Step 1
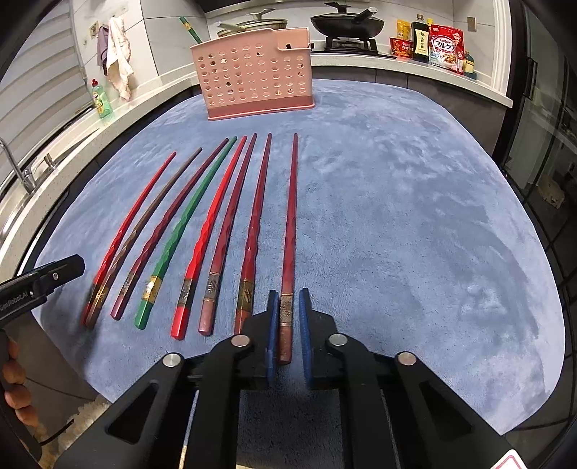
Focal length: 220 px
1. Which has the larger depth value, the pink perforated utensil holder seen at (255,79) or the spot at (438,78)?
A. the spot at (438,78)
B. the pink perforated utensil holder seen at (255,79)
A. the spot at (438,78)
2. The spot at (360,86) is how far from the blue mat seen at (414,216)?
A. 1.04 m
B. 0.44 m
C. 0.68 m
B. 0.44 m
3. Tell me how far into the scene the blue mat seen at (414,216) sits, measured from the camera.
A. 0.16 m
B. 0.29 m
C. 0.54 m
A. 0.16 m
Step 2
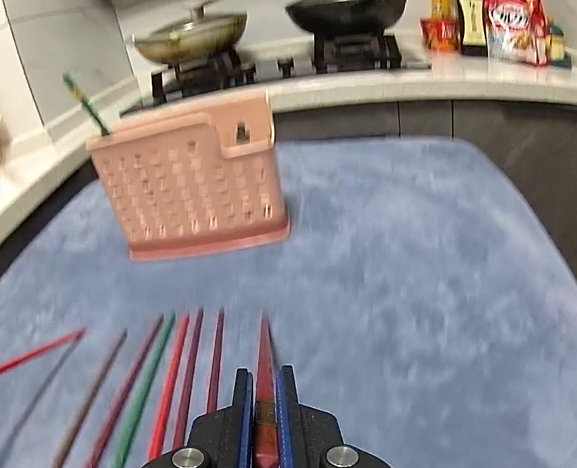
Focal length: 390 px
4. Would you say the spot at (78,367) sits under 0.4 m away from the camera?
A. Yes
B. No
A. Yes
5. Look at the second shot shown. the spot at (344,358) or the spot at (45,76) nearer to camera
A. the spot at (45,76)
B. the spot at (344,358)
B. the spot at (344,358)
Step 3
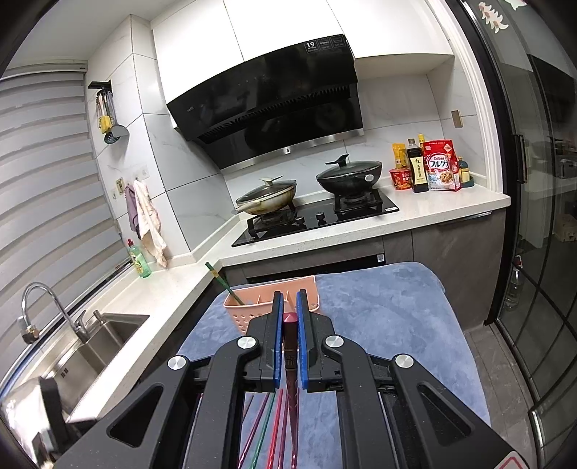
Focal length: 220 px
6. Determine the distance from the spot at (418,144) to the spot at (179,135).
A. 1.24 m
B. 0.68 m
A. 1.24 m
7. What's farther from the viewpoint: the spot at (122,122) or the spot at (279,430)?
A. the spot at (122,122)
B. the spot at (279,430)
A. the spot at (122,122)
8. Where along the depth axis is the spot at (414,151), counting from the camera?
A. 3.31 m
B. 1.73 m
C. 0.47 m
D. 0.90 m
D. 0.90 m
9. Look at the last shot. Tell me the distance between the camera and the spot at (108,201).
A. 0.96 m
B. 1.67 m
A. 0.96 m
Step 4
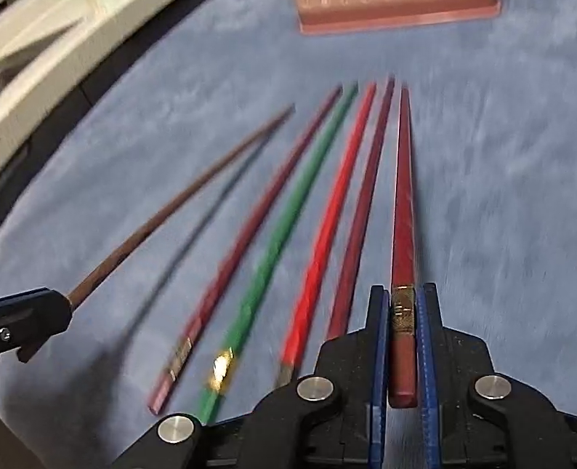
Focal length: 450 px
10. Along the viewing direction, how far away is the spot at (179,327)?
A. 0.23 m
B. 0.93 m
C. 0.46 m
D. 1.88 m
A. 0.23 m
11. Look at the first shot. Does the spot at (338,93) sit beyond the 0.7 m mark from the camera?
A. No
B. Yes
A. No
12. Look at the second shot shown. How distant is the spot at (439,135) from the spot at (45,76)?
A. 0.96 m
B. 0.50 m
A. 0.96 m
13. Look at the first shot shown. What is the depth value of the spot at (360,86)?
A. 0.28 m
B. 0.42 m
B. 0.42 m
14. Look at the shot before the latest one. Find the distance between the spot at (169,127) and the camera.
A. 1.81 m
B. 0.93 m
B. 0.93 m
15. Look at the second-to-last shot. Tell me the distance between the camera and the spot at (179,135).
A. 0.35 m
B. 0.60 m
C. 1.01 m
C. 1.01 m
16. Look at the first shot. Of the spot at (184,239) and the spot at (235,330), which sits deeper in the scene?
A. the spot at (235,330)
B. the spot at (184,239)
B. the spot at (184,239)
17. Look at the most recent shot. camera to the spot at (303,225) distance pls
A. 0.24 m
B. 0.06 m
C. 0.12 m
A. 0.24 m
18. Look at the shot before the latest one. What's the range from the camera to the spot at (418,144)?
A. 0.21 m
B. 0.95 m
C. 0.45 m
B. 0.95 m
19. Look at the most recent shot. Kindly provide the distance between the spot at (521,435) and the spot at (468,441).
0.01 m
